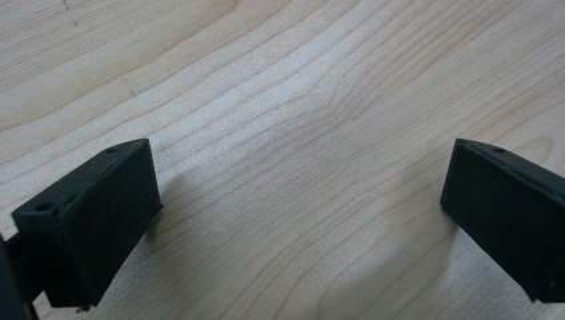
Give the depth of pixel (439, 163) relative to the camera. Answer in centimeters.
It's about 10.2 centimeters away.

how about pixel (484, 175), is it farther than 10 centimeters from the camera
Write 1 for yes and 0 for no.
0

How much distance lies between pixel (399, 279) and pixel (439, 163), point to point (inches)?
About 1.7 inches apart.

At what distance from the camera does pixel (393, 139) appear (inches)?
Around 4.1 inches.

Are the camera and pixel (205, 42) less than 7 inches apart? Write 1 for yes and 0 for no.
1

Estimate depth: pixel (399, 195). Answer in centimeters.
I'd say 9.7 centimeters.

